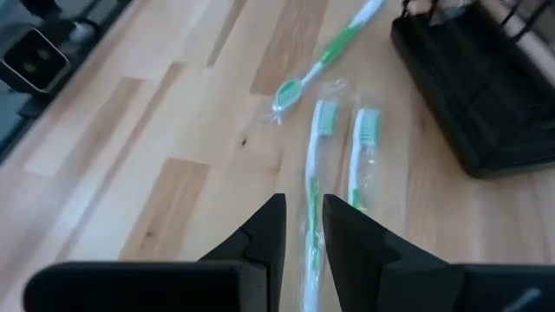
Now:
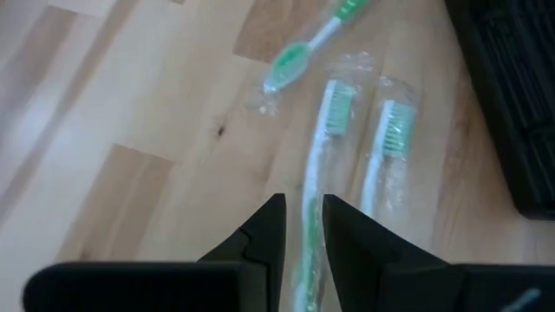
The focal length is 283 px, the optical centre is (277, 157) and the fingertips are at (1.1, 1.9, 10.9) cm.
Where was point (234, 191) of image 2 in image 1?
[255, 182]
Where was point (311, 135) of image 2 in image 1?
[308, 137]
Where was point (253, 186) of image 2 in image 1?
[268, 177]
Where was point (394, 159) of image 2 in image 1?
[369, 146]
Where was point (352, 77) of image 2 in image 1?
[334, 97]
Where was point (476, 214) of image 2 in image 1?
[438, 182]
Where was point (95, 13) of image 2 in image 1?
[154, 79]
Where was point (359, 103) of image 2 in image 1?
[340, 113]
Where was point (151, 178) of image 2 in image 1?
[194, 178]
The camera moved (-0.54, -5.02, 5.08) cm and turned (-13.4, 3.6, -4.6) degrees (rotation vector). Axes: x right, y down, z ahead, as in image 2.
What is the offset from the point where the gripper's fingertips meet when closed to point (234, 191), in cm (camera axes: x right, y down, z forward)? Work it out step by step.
Same point in image 1: (255, 182)
Lens distortion: small
Corrected for the turn = (255, 182) rotated by (13.4, -3.6, 4.6) degrees = (237, 113)
Shift in y = 113 - 191 = -78 px
Pixels from centre = 113 - 157 = -44 px
Depth = (focal length · move down - pixels from centre · move ahead) / shift = (283 · (-5.02) - (-44) · 5.08) / (-78) = (-1420.66 - (-223.52)) / (-78) = -1197.14 / (-78) = 15.3 cm
Right of the camera = (x - centre x) · depth / focal length = (234 - 277) · 15.3 / 283 = -2.3 cm
Down from the camera = (y - centre y) · depth / focal length = (191 - 157) · 15.3 / 283 = 1.8 cm
From the fingertips = (right, down, depth) - fingertips = (-2.3, 1.8, 15.3) - (1.1, 1.9, 10.9) = (-3.4, -0.1, 4.4) cm
Would closing now pinch that exact spot? no
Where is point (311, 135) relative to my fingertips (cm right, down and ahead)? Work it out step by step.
Same point in image 1: (308, 137)
Lens distortion: small
Corrected for the turn = (308, 137) rotated by (13.4, -3.6, 4.6) degrees = (295, 70)
Shift in y = 70 - 135 = -65 px
Pixels from centre = 70 - 157 = -87 px
Depth = (focal length · move down - pixels from centre · move ahead) / shift = (283 · (-5.02) - (-87) · 5.08) / (-65) = (-1420.66 - (-441.96)) / (-65) = -978.7 / (-65) = 15.1 cm
Right of the camera = (x - centre x) · depth / focal length = (311 - 277) · 15.1 / 283 = 1.8 cm
Down from the camera = (y - centre y) · depth / focal length = (135 - 157) · 15.1 / 283 = -1.2 cm
From the fingertips = (right, down, depth) - fingertips = (1.8, -1.2, 15.1) - (1.1, 1.9, 10.9) = (0.7, -3.1, 4.2) cm
Would closing now pinch that exact spot? no
